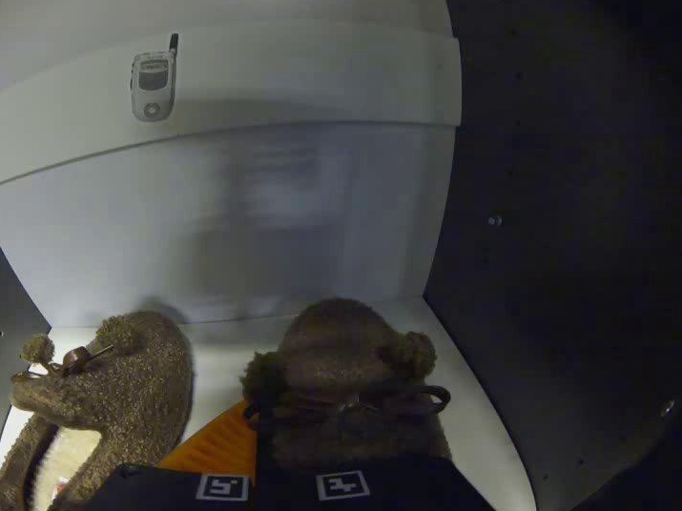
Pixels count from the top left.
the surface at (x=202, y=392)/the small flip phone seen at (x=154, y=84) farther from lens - the surface at (x=202, y=392)
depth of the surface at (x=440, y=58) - 6 inches
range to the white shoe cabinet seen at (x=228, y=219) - 7 inches
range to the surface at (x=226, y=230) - 7 inches
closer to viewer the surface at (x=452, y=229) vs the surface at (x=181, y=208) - the surface at (x=181, y=208)
